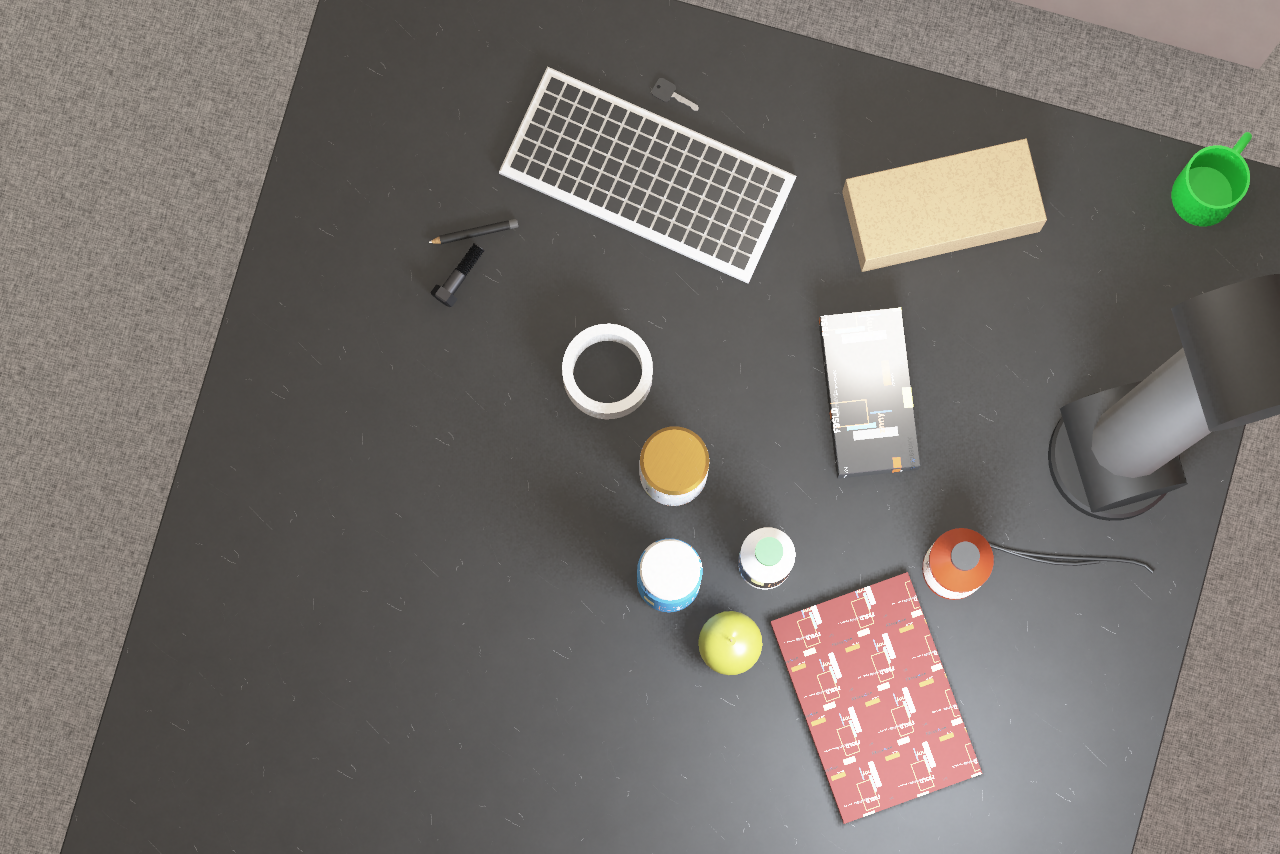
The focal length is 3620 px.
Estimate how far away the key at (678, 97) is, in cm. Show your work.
Actual size ~ 5.4 cm
Endpoints: (655, 85), (698, 109)
Size in pixels = sqrt((698 - 655)**2 + (109 - 85)**2) = 49 px
Depth = focal length * actual size / size in pixels = 3620 * 5.4 / 49 = 398.9 cm
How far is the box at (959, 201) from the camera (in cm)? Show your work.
Actual size ~ 20.8 cm
Endpoints: (851, 226), (1037, 184)
Size in pixels = sqrt((1037 - 851)**2 + (226 - 184)**2) = 191 px
Depth = focal length * actual size / size in pixels = 3620 * 20.8 / 191 = 394.2 cm
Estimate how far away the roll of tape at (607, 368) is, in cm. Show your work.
Actual size ~ 10.3 cm
Endpoints: (607, 324), (607, 418)
Size in pixels = 418 - 324 = 94 px
Depth = focal length * actual size / size in pixels = 3620 * 10.3 / 94 = 396.7 cm
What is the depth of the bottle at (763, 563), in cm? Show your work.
Actual size ~ 6.7 cm
Endpoints: (753, 586), (778, 530)
Size in pixels = sqrt((778 - 753)**2 + (586 - 530)**2) = 61 px
Depth = focal length * actual size / size in pixels = 3620 * 6.7 / 61 = 397.6 cm
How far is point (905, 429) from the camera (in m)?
3.925
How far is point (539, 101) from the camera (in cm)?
399.5
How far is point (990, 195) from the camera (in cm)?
392.3
